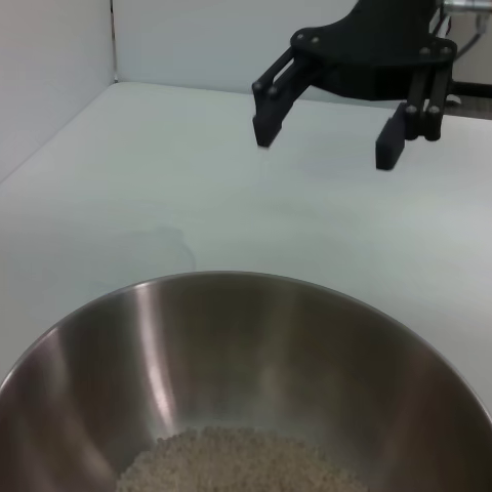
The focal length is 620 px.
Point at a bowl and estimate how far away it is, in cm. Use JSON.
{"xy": [235, 388], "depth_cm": 36.6}
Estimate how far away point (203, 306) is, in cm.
35.3
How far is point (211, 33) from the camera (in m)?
0.770
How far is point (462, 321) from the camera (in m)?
0.449
